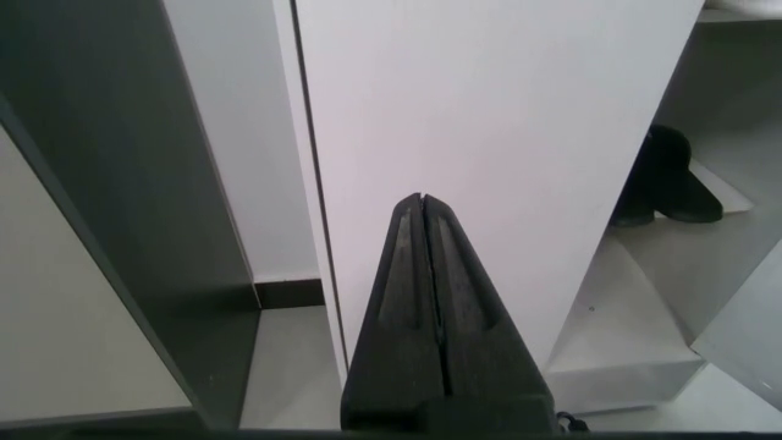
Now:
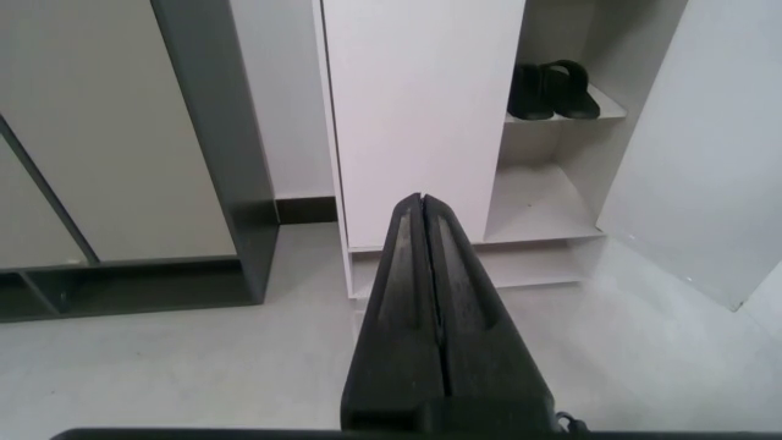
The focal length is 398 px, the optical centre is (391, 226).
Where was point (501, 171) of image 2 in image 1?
hidden
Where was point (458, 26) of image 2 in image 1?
[548, 118]
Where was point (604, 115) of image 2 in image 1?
[724, 213]
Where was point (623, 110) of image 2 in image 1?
[747, 201]
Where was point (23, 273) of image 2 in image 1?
out of view
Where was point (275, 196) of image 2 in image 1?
[254, 279]
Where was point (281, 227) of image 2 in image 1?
[263, 313]
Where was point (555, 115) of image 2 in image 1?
[655, 215]
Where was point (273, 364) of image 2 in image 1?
out of view
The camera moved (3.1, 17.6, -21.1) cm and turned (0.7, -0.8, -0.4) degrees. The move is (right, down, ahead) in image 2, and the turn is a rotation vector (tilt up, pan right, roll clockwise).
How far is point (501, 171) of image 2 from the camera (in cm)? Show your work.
Match in image 1: hidden, so can't triangulate
Depth by eye ~ 89.5 cm
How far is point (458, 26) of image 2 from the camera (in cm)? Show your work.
Match in image 1: (548, 118)
Lens distortion: small
Corrected for the turn = (548, 118) rotated by (-0.7, 0.8, 0.4) degrees = (555, 124)
Parallax in y = 124 - 26 = 98 px
Pixels from centre = 124 - 226 = -102 px
Depth = (focal length * move down - pixels from centre * move ahead) / parallax = (398 * 17.6 - (-102) * (-21.1)) / 98 = (7004.8 - 2152.2) / 98 = 4852.6 / 98 = 49.5 cm
